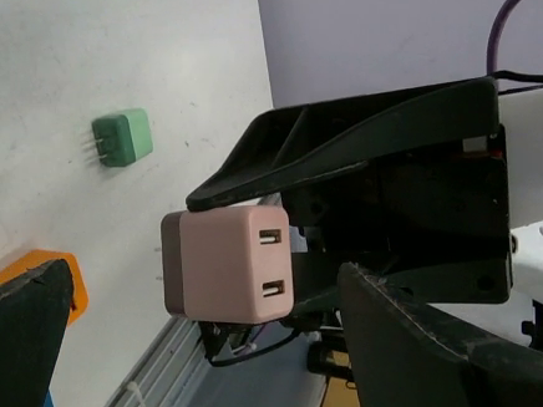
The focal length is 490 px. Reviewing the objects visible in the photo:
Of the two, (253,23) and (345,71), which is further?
(345,71)

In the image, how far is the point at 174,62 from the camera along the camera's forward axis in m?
0.501

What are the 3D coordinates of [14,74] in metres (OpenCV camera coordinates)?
(-0.172, -0.087, 0.312)

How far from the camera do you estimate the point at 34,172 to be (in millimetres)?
330

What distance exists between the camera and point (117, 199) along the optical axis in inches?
16.47

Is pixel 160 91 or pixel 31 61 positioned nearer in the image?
pixel 31 61

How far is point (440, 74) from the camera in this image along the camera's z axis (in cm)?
73.7

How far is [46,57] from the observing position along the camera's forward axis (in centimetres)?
33.8

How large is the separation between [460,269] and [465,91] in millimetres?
72

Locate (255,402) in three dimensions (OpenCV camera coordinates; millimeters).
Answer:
(-25, 309, 751)

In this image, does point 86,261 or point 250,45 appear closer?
point 86,261

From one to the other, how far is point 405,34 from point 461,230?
0.572 m

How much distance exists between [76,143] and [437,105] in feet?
0.910

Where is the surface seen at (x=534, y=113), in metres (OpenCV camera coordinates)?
(0.106, -0.036, 0.210)

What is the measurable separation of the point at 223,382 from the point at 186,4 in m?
0.466

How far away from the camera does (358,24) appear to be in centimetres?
73.2

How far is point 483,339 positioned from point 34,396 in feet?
0.342

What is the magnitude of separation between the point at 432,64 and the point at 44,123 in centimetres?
57.5

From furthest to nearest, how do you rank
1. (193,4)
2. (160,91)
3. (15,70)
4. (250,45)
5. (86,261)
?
(250,45), (193,4), (160,91), (86,261), (15,70)

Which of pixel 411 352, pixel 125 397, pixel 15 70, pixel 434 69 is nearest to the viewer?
pixel 411 352

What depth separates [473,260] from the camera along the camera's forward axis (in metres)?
0.211

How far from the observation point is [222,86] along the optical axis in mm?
605

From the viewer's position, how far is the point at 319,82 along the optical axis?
789 millimetres
